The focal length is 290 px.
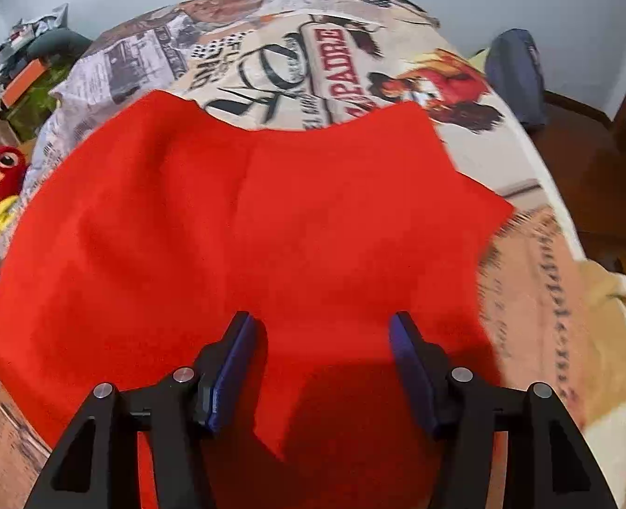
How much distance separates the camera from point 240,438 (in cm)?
9.2

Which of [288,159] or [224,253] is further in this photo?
[288,159]

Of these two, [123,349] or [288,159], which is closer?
[123,349]

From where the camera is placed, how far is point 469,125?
237mm

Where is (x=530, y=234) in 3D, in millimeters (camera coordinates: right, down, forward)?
(145, -12, 150)

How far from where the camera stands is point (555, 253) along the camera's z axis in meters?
0.135

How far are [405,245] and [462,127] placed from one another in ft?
0.656

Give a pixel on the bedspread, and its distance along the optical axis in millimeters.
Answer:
[539,289], 128 millimeters

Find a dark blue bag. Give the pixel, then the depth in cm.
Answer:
[515, 75], 77.1 cm

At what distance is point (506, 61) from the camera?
77.1 cm

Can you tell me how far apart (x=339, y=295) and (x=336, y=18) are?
38.9 centimetres

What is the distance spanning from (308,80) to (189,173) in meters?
0.215

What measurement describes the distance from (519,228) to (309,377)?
0.163 meters

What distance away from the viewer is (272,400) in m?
0.101

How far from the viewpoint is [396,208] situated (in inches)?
5.18

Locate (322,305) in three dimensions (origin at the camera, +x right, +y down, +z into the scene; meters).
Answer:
(0.004, 0.021, 0.116)

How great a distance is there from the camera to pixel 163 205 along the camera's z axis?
0.436 feet

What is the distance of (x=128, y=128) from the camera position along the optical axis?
14.1 centimetres
